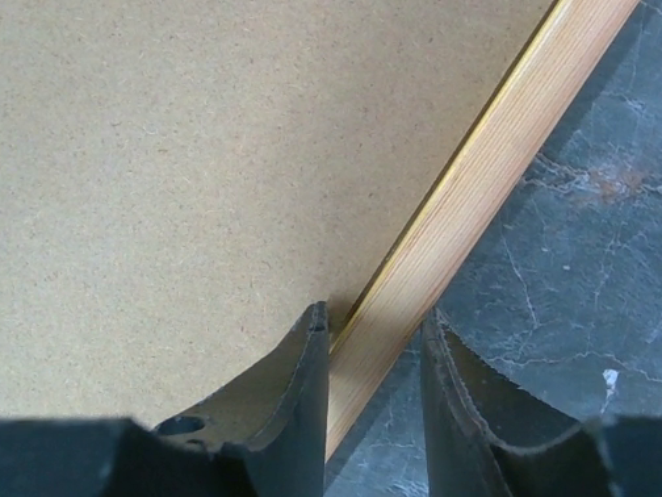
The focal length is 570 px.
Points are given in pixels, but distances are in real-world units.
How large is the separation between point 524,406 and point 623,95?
0.104m

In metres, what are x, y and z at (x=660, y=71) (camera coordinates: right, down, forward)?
(0.087, -0.047, 0.142)

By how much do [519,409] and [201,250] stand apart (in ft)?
0.357

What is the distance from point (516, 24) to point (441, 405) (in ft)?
0.336

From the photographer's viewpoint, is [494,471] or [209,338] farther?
[209,338]

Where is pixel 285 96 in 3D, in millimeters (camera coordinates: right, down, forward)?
(-12, -40, 152)

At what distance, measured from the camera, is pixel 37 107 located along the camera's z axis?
0.526 feet

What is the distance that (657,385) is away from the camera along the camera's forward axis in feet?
0.508

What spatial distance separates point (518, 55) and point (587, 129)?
2.8 cm

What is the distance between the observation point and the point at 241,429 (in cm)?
7.2

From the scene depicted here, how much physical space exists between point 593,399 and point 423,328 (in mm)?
66

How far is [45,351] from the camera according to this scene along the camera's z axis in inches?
6.93

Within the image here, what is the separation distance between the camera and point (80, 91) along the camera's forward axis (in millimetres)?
158

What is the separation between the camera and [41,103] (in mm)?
160

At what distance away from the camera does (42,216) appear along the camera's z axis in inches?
6.58

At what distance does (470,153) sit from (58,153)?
0.112 m

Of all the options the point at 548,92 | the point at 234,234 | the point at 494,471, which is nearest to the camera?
the point at 494,471

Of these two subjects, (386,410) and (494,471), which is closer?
(494,471)

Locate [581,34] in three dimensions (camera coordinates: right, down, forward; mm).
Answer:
(61, -52, 134)

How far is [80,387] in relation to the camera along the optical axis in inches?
6.97

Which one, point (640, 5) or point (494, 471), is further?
point (640, 5)

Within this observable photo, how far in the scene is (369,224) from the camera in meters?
0.156

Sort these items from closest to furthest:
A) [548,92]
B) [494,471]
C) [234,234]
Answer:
1. [494,471]
2. [548,92]
3. [234,234]
